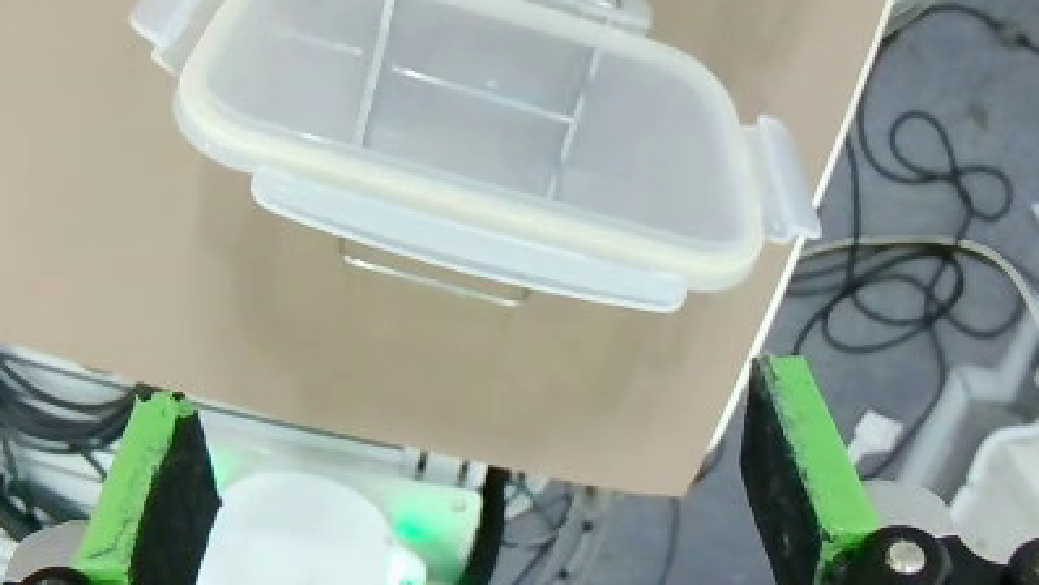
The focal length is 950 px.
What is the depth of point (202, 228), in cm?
42.6
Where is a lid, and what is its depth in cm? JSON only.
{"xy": [437, 118], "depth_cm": 28.2}
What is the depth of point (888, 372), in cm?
150.2
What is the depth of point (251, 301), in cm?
43.8
